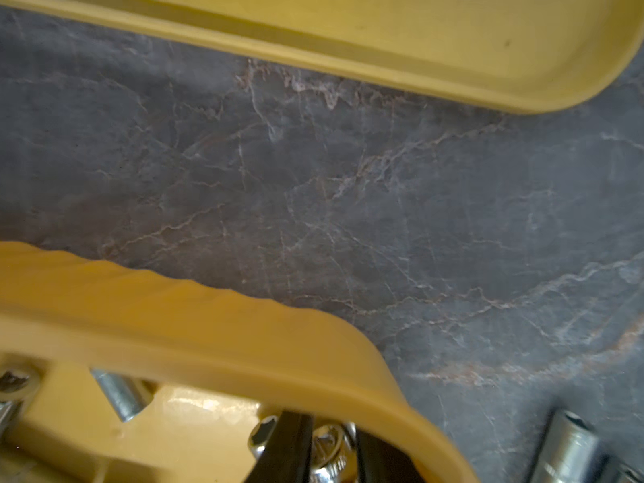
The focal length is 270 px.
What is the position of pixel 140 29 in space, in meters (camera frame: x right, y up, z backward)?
(-0.060, 0.065, -0.091)

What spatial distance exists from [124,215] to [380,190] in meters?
0.103

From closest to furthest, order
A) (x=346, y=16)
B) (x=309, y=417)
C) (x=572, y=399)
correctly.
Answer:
(x=309, y=417)
(x=346, y=16)
(x=572, y=399)

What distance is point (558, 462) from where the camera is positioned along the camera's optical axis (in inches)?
4.38

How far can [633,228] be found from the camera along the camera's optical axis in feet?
0.356

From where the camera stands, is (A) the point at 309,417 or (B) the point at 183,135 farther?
(B) the point at 183,135

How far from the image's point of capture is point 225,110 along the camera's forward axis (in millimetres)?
106

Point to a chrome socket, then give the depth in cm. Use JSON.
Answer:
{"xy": [332, 455], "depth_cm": 10.2}

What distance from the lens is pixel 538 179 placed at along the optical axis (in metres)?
0.107

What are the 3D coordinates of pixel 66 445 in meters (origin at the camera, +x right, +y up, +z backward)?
(-0.109, -0.081, -0.120)

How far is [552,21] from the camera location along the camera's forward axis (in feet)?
0.311

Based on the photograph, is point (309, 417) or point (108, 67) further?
point (108, 67)

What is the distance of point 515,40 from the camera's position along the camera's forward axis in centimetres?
9.6

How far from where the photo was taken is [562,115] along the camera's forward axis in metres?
0.104

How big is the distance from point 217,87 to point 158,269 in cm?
7.1

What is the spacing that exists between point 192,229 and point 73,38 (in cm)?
7.7

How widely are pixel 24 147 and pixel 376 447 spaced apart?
15.7 centimetres

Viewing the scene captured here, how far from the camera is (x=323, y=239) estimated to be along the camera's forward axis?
11.1cm
